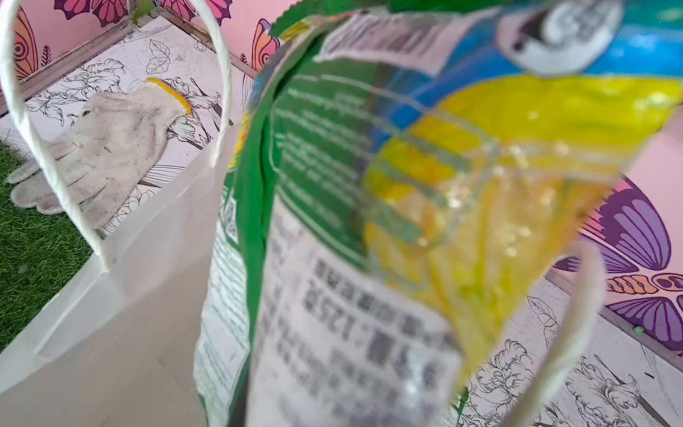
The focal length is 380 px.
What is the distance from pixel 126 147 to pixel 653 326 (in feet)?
2.318

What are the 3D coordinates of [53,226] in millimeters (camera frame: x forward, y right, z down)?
(352, -294, 14)

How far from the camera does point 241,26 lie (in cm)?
52.1

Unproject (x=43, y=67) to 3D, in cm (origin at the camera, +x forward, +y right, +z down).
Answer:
(47.1, -43.3, -19.5)

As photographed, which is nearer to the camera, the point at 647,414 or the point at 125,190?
the point at 125,190

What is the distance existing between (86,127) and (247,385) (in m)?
0.446

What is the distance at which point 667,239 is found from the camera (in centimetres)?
48.8

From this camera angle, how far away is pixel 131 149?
1.366ft

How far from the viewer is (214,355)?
0.120 meters

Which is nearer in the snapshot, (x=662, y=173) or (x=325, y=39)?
(x=325, y=39)

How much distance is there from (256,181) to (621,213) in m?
0.521

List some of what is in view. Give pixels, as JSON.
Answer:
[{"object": "green packet", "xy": [426, 189]}]

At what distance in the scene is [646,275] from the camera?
21.04 inches

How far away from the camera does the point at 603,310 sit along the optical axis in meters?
0.584

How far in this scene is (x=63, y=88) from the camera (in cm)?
42.3

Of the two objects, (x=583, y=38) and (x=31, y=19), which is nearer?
(x=583, y=38)

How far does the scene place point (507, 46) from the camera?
5.4 centimetres
